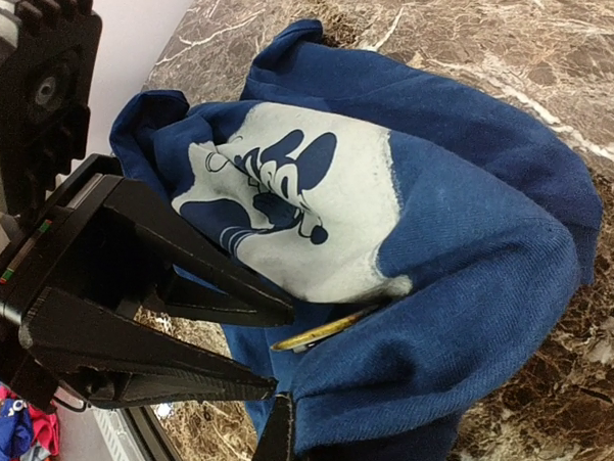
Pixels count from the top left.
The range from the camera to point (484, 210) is 8.2 cm.
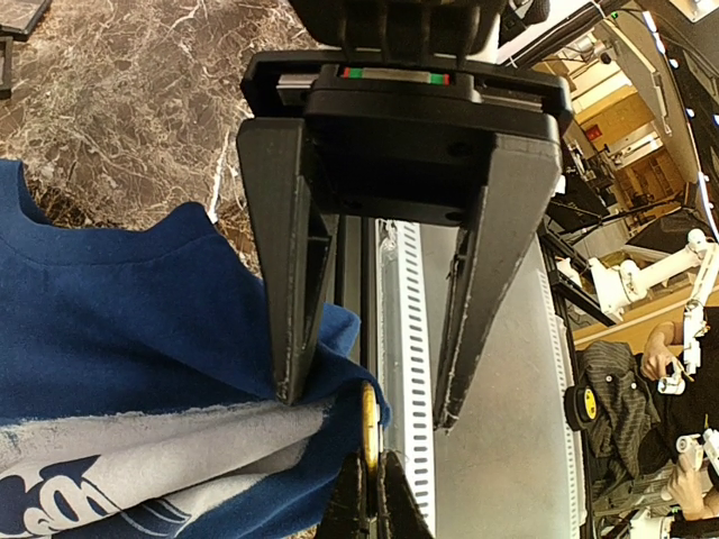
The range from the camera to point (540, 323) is 59.1 cm.
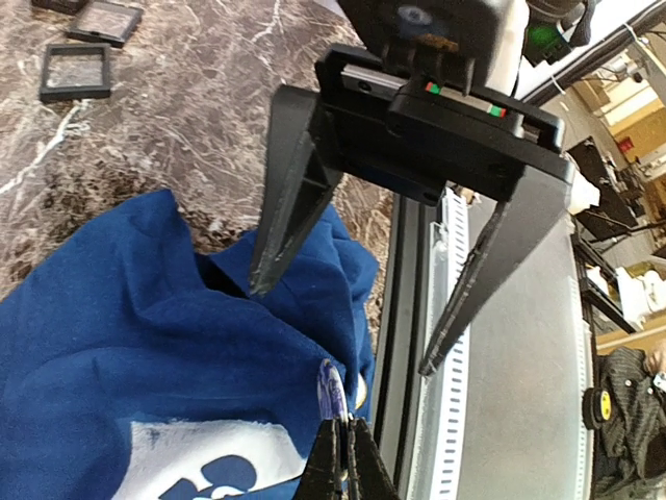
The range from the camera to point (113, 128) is 25.7 cm.
